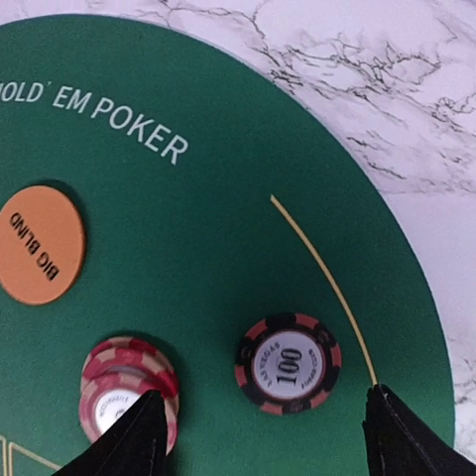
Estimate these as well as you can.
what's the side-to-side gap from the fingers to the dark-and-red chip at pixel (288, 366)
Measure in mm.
Right by 8 mm.
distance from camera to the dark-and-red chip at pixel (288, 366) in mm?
Roughly 121 mm.
